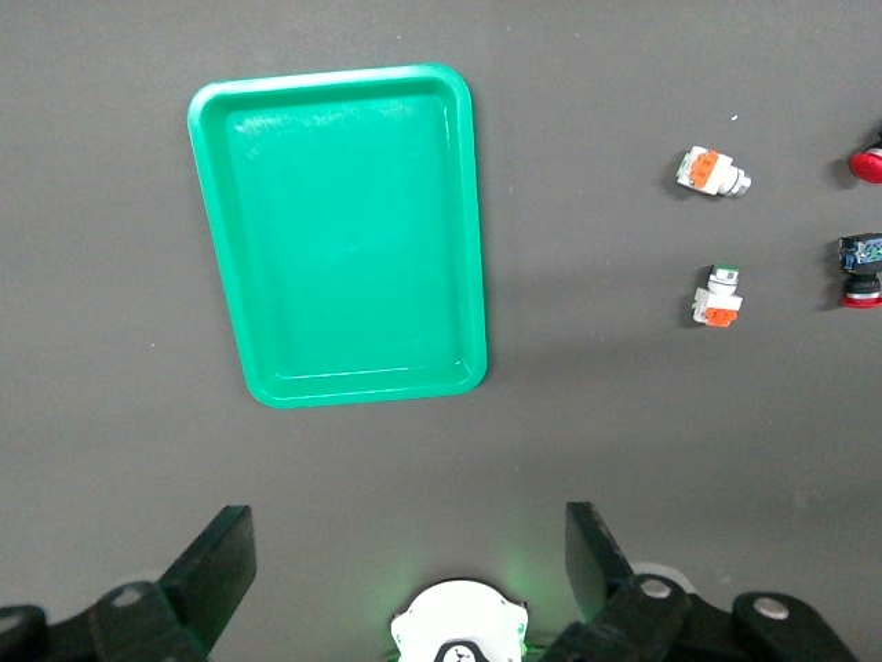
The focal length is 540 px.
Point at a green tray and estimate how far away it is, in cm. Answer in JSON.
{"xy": [345, 235], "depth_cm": 55.5}
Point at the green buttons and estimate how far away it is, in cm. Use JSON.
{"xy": [714, 170], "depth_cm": 51.5}
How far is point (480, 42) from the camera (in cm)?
49.9
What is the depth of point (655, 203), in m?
0.554
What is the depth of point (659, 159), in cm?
53.9
